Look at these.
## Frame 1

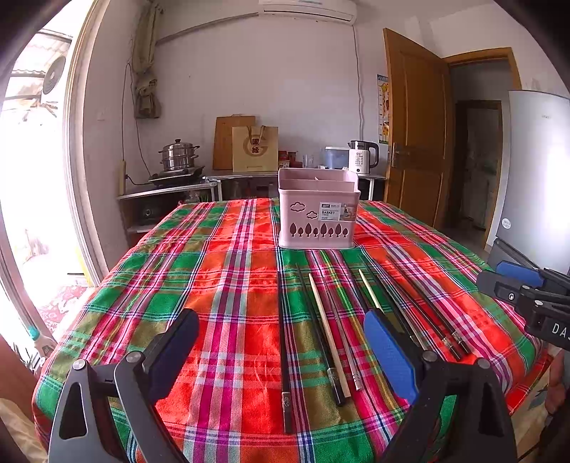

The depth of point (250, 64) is 49.9 inches.
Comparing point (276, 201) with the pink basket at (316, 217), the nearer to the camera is the pink basket at (316, 217).
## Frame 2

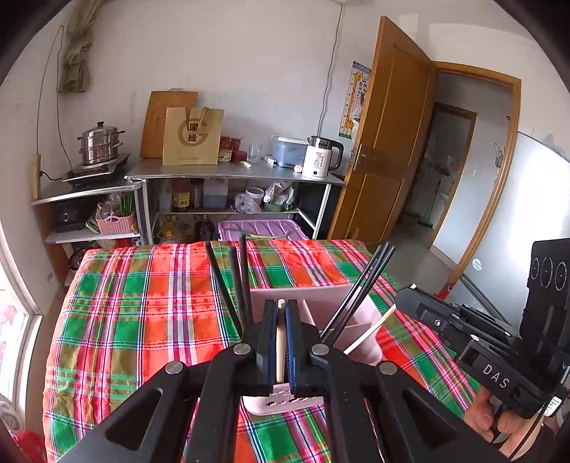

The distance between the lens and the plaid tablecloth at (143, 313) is 11.9 inches.
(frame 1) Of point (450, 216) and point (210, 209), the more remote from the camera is point (450, 216).
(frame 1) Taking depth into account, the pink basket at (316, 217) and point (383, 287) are 6.7 inches apart.
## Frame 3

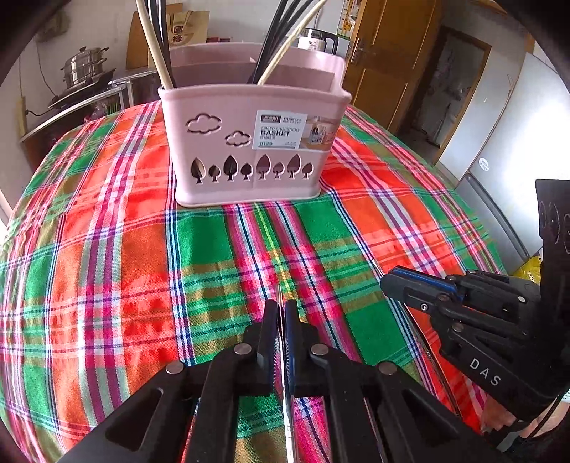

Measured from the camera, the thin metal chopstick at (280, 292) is 5.9 inches away.
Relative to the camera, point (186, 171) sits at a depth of 6.3 inches.
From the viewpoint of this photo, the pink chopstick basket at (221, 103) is 4.7 inches away.
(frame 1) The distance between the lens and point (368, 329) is 4.1 inches.
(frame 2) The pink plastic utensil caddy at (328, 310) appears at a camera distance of 10.4 inches.
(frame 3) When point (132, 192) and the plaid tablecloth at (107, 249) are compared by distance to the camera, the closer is the plaid tablecloth at (107, 249).
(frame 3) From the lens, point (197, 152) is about 5.8 inches away.
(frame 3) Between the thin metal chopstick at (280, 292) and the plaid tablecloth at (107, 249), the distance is 5.9 inches.
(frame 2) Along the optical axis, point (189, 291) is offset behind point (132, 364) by 5.8 inches.
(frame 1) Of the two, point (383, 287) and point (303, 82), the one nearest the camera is point (383, 287).
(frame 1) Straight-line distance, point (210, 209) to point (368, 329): 24.2 inches.
